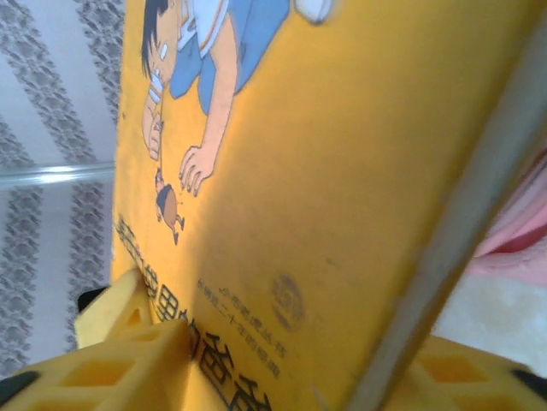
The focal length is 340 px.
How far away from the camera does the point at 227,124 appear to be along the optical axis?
0.246ft

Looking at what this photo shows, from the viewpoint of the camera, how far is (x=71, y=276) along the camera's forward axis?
71.6 cm

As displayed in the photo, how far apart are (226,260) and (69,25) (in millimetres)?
625

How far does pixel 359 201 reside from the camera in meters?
0.05

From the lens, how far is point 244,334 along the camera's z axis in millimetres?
72

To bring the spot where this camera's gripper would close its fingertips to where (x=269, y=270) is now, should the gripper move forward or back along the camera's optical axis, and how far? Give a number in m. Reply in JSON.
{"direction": "back", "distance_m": 0.029}

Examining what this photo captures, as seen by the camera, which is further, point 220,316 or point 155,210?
point 155,210

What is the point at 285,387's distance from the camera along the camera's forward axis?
0.203 feet

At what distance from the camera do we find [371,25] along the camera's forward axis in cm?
4.6

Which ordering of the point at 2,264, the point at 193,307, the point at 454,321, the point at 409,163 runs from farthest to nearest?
the point at 2,264 → the point at 454,321 → the point at 193,307 → the point at 409,163

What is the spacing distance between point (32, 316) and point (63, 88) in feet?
1.47

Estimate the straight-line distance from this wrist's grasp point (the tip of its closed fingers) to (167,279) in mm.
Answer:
39

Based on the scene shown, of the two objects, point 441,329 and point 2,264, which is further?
point 2,264

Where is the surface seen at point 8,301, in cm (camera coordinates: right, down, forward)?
(-52.7, 18.4, 66.0)

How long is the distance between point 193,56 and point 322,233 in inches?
2.43

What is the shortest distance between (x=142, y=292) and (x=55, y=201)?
0.81 meters

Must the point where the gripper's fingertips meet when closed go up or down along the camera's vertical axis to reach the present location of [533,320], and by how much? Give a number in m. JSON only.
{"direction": "down", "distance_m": 0.049}

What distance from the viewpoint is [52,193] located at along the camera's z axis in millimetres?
790

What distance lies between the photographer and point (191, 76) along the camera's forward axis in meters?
0.09

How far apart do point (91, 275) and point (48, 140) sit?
30.5 cm

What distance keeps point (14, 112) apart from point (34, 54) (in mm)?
151

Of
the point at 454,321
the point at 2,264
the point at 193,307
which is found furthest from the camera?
the point at 2,264

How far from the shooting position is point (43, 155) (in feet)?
2.47

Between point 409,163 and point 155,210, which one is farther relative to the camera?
point 155,210

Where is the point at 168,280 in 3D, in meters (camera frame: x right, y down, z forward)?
(-0.033, 0.022, 0.104)

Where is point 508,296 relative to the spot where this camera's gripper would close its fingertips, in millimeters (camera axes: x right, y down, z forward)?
(190, 36, 177)

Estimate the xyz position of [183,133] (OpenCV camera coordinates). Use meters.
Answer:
(-0.025, -0.021, 0.093)
